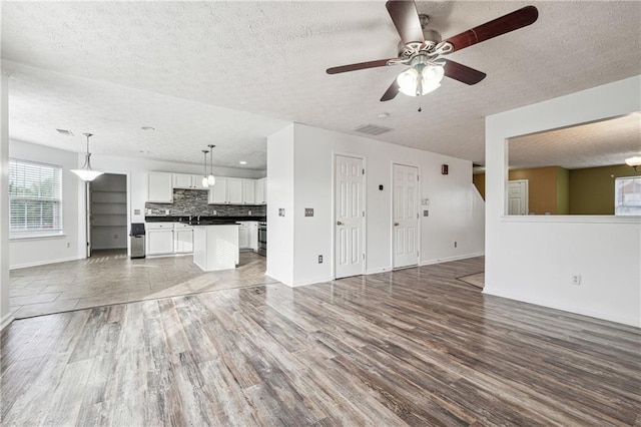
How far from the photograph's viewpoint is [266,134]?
499cm

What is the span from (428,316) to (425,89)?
234 centimetres

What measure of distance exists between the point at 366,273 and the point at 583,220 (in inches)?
122

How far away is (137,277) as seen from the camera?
4883mm

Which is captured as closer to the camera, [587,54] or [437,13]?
[437,13]

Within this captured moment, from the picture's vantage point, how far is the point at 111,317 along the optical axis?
299 centimetres

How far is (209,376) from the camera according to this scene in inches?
76.1

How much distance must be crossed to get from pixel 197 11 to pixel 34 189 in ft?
21.7

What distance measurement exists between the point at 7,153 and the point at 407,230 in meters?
5.91

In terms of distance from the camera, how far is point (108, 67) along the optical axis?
265 cm

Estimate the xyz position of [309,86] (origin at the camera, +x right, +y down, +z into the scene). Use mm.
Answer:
(-117, -1411, 3064)

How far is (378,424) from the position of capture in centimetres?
150

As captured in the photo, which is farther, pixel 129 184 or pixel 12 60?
pixel 129 184

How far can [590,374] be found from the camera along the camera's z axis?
1959mm

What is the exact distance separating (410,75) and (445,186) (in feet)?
16.5

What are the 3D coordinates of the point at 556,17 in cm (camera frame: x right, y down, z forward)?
(171, -142, 200)

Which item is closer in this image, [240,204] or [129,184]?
[129,184]

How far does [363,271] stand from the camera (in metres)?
5.07

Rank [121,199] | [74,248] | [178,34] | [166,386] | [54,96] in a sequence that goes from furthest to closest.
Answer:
1. [121,199]
2. [74,248]
3. [54,96]
4. [178,34]
5. [166,386]

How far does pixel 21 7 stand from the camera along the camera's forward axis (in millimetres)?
1897

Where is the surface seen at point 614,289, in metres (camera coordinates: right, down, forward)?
(3.20, 0.82, 2.99)

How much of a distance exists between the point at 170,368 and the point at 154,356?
11.0 inches

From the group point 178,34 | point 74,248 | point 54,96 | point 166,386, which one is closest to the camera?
point 166,386
